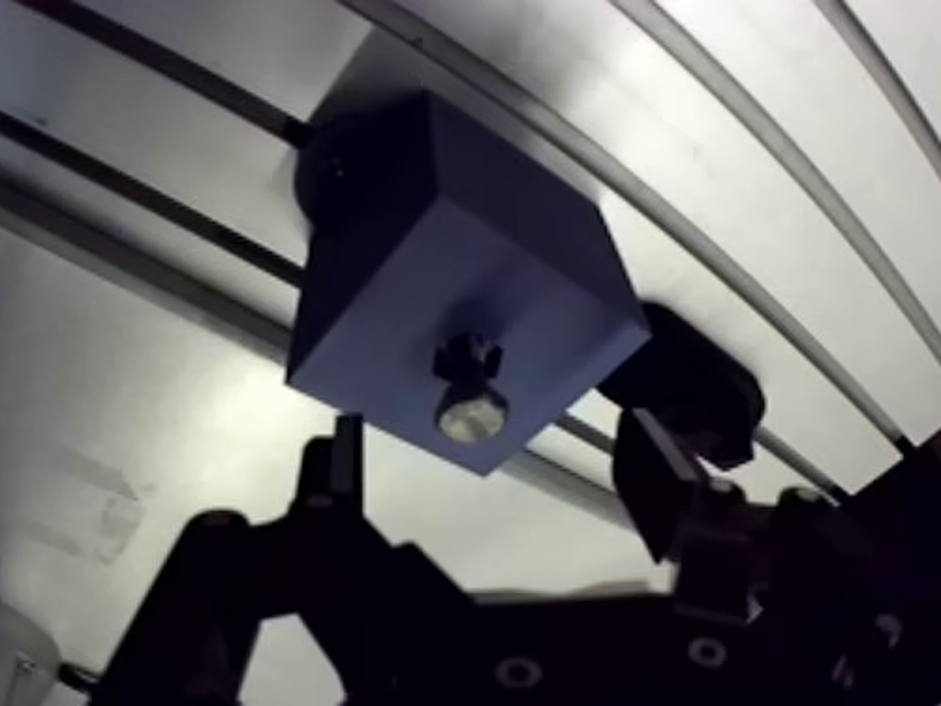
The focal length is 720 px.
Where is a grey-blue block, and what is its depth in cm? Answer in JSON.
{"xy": [457, 282], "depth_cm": 17.9}
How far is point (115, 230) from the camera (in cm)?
25.5
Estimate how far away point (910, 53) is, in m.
0.18
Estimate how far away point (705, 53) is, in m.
0.20
